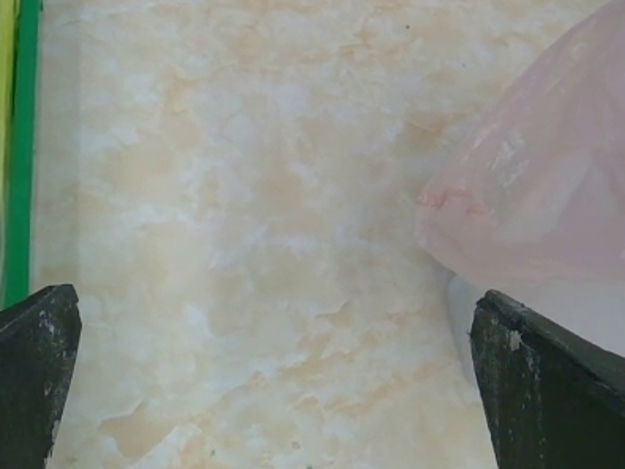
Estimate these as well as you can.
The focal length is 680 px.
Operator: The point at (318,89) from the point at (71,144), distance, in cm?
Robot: 19 cm.
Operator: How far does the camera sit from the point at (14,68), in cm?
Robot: 41 cm.
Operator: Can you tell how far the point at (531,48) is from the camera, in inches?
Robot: 24 in.
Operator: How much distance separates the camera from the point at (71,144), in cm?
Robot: 45 cm.
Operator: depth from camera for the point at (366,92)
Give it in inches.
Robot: 21 in.
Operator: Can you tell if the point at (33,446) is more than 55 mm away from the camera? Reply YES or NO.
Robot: YES.
